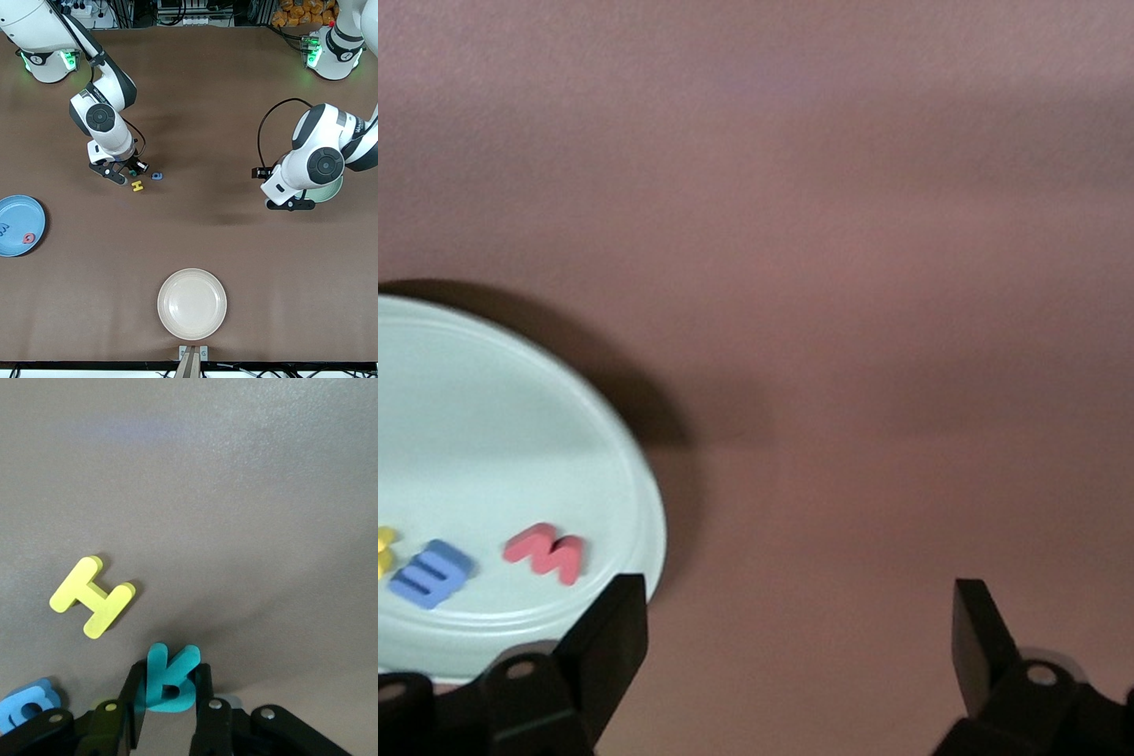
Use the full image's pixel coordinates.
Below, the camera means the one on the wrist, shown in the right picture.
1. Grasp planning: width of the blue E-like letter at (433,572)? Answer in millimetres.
25 mm.
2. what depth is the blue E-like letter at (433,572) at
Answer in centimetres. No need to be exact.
28 cm.
